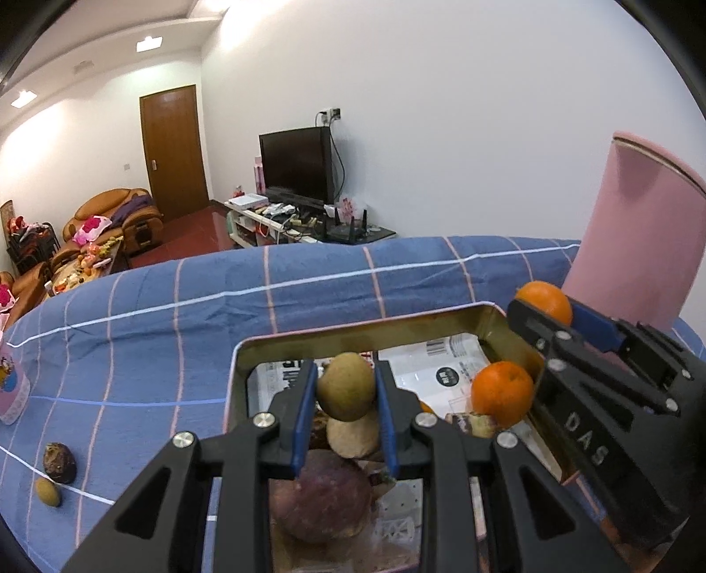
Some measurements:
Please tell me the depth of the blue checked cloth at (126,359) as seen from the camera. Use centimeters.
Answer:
18.9 centimeters
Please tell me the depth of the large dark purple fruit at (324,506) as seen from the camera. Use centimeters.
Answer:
8.7 centimeters
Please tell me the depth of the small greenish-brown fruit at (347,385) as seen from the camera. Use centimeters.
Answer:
10.1 centimeters
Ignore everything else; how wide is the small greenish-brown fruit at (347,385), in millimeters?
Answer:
24 millimeters
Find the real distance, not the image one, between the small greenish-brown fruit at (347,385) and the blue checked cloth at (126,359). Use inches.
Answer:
8.9 inches
